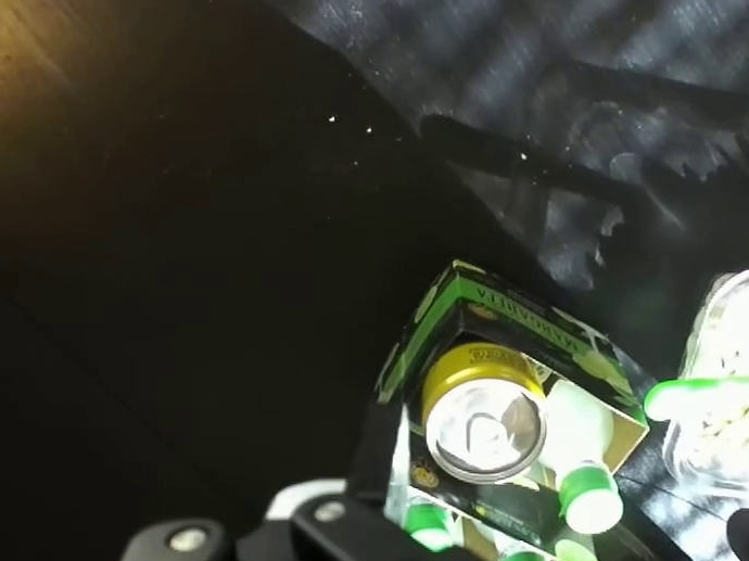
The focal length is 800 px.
- depth of the can @ (482, 387): 34.5 centimeters.
- required jaw opening for the can @ (482, 387): 5.3 centimeters.
